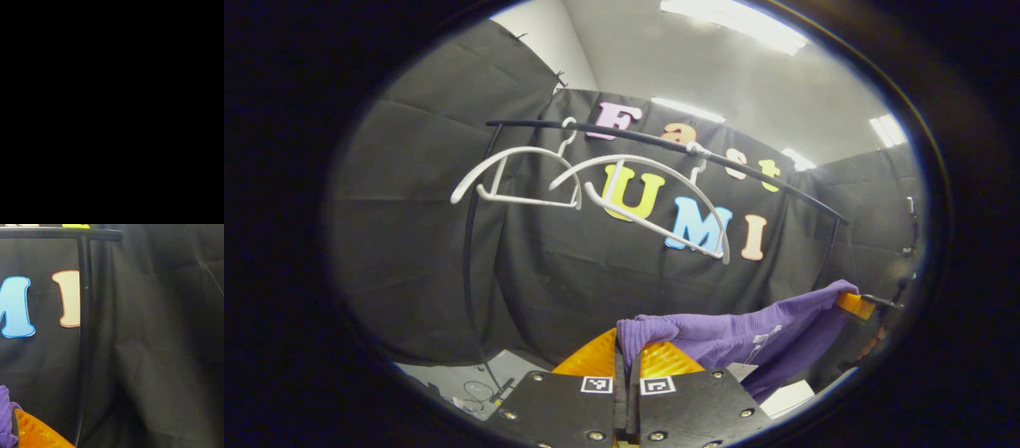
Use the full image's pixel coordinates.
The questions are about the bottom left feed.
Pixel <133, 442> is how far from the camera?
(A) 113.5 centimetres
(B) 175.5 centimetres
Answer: A
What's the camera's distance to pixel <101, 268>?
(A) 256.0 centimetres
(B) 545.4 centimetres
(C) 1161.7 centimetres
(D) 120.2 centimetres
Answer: D
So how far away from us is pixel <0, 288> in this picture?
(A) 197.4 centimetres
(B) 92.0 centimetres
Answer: B
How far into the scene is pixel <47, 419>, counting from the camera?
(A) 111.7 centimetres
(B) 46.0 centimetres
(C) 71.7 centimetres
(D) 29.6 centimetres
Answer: A
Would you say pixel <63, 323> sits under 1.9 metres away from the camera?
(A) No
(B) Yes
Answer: B
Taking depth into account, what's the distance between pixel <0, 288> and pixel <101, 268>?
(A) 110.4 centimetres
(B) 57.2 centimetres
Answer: B
